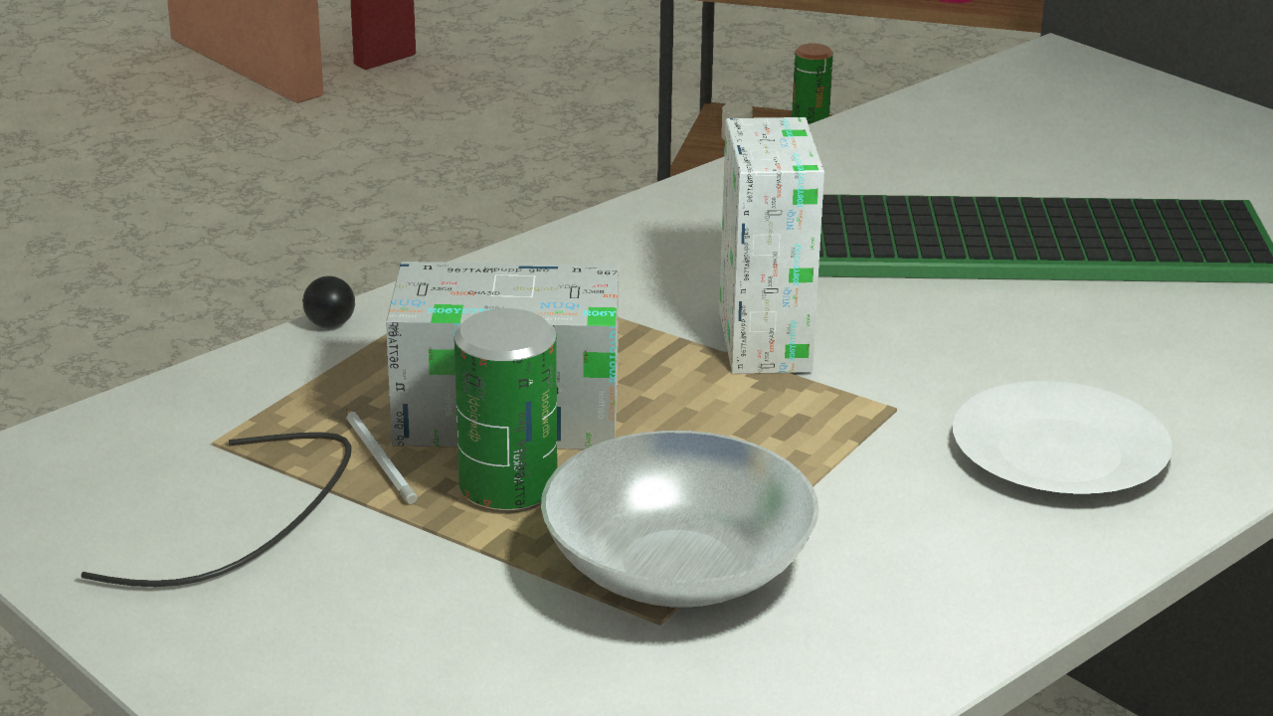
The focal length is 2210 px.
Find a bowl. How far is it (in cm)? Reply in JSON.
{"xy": [679, 515], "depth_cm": 145.1}
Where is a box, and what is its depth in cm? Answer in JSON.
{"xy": [484, 287], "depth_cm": 152.9}
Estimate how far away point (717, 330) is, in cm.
169.1
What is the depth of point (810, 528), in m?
1.36
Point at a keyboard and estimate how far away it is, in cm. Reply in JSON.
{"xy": [1043, 239], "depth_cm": 179.7}
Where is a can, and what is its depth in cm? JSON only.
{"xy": [505, 408], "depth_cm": 142.0}
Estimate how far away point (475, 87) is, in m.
4.05
